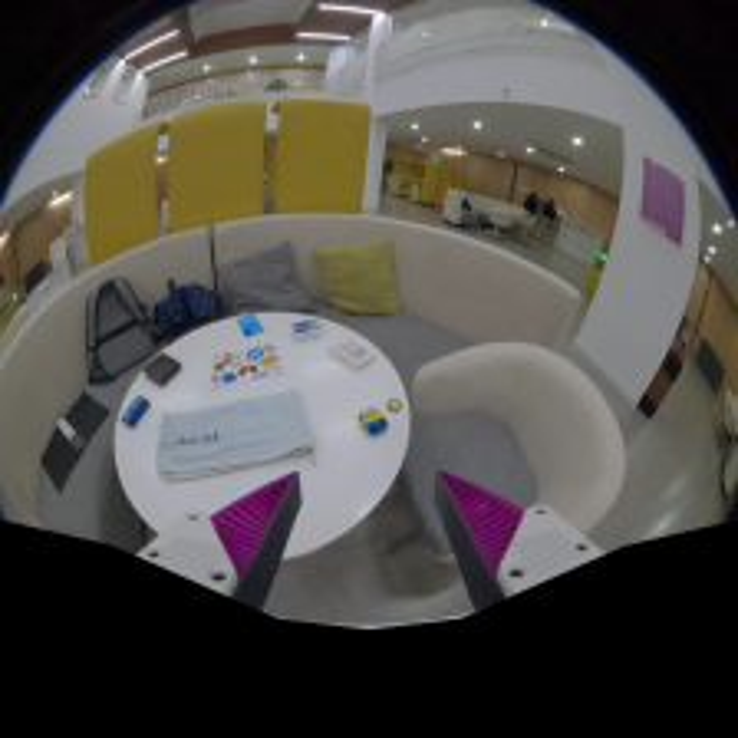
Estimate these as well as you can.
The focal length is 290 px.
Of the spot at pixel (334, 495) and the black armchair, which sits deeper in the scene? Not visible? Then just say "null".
null
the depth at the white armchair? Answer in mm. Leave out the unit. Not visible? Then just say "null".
893
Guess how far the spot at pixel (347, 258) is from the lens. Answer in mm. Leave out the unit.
1419
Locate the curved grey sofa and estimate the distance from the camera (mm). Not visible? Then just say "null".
(298, 271), 1515 mm
